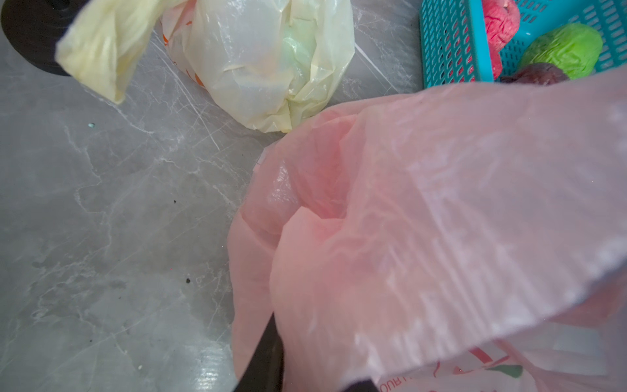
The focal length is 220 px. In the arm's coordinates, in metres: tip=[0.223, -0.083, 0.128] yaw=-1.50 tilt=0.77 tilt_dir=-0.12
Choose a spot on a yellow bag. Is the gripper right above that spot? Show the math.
Yellow bag: pixel (258, 68)
Going straight down, the gripper lands at: (284, 287)
Gap right in the picture ≈ -0.031 m
Gap up in the picture ≈ 0.155 m
Picture right, in the arm's axes = (cos(yaw), sin(yaw)) = (cos(-1.50), sin(-1.50)) = (0.071, -0.997)
Picture up, in the arm's axes = (-sin(yaw), cos(yaw)) = (0.997, 0.071)
Move = gap right * picture right + gap up * picture up = -0.031 * (0.071, -0.997) + 0.155 * (0.997, 0.071) = (0.152, 0.042) m
New position = tip + move = (0.223, -0.083) + (0.152, 0.042) = (0.375, -0.041) m
Distance to move = sqrt(0.152^2 + 0.042^2) = 0.158 m
Lined up (within 0.02 m)? 0.158 >= 0.02, so no
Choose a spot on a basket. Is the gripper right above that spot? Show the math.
Basket: pixel (447, 41)
Going straight down, the gripper lands at: (284, 287)
Gap right in the picture ≈ 0.168 m
Gap up in the picture ≈ 0.240 m
Picture right, in the arm's axes = (cos(yaw), sin(yaw)) = (cos(-1.50), sin(-1.50)) = (0.071, -0.997)
Picture up, in the arm's axes = (-sin(yaw), cos(yaw)) = (0.997, 0.071)
Move = gap right * picture right + gap up * picture up = 0.168 * (0.071, -0.997) + 0.240 * (0.997, 0.071) = (0.251, -0.150) m
New position = tip + move = (0.223, -0.083) + (0.251, -0.150) = (0.474, -0.233) m
Distance to move = sqrt(0.251^2 + (-0.150)^2) = 0.292 m
Lined up (within 0.02 m)? 0.292 >= 0.02, so no
